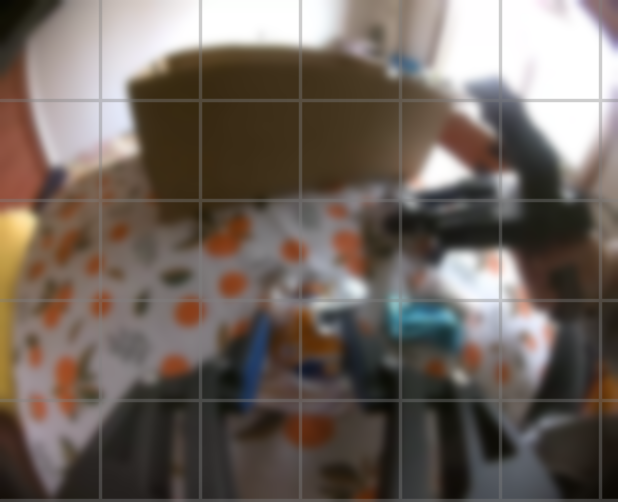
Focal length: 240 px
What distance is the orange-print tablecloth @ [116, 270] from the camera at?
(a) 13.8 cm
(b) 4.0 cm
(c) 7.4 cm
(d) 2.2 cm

a

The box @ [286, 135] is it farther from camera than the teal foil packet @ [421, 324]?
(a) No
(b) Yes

b

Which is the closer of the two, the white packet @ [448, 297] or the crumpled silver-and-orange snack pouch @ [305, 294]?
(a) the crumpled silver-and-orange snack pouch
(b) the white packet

a

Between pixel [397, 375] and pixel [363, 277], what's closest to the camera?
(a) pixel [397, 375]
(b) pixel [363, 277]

a

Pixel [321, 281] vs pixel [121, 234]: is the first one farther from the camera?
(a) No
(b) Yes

a

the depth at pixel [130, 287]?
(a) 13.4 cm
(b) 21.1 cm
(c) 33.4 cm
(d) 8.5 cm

a

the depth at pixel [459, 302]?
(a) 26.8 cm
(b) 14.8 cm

b

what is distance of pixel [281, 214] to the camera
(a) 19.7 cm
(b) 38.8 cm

a

